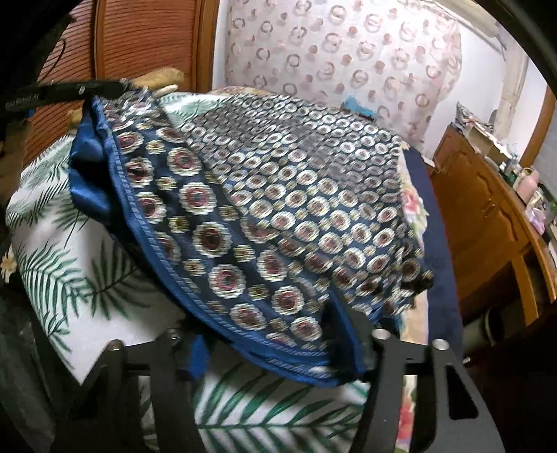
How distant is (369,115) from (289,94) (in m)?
0.82

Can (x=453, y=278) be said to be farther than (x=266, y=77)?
No

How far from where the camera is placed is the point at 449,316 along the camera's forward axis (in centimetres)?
43.4

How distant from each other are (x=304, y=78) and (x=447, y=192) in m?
1.64

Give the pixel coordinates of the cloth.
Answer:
(296, 209)

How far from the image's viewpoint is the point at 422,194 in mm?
819

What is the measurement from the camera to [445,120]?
1375mm

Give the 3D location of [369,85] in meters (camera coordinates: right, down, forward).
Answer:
(0.851, -1.399, 1.500)

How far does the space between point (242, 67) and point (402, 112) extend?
166.3 centimetres

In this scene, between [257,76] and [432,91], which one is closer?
[432,91]

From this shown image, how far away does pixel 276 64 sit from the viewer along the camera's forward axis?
163.5 centimetres

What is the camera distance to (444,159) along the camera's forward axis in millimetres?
1399

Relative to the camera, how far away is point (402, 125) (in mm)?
1628

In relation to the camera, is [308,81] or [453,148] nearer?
[453,148]

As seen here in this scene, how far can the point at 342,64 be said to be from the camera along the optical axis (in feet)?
4.76

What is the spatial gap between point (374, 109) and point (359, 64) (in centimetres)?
46.4

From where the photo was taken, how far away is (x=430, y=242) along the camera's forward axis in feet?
2.02

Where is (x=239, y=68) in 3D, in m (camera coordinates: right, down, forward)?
(-0.397, -1.783, 1.756)
